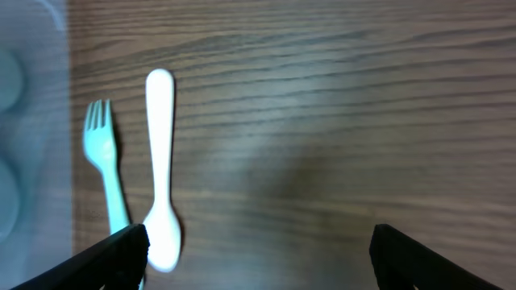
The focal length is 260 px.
Prompt: how much further forward from the fingertips to the white spoon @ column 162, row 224
A. 163 mm B. 294 mm C. 90 mm D. 50 mm
Response: C.

Prompt: The gripper needs to line up with the white spoon; what side-to-side move does that take?
A. left 75 mm B. right 75 mm
Response: A.

